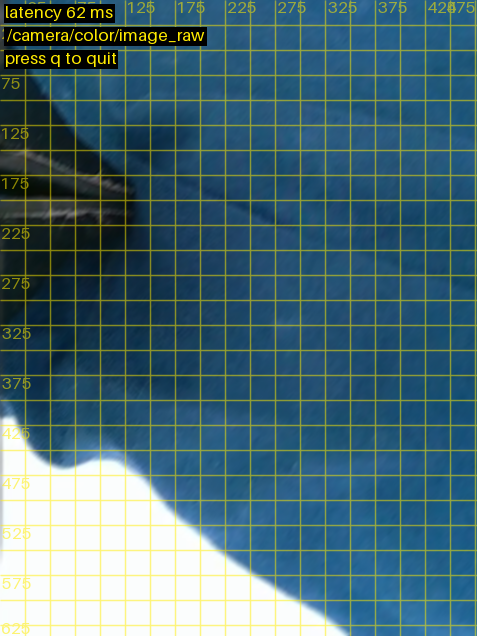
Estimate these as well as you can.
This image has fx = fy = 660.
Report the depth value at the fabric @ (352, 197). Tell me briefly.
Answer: Roughly 0.126m.
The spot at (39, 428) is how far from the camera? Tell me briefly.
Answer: 0.132m from the camera.
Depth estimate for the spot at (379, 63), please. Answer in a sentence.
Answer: It's roughly 0.129m from the lens.
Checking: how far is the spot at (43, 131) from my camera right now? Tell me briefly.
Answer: 0.087m or so.
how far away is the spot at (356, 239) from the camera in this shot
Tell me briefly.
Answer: 0.127m or so.
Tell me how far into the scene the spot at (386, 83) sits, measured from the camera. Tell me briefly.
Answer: Somewhere near 0.128m.
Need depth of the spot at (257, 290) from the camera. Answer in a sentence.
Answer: Its depth is about 0.127m.
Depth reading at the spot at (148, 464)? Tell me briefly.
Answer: 0.129m, roughly.
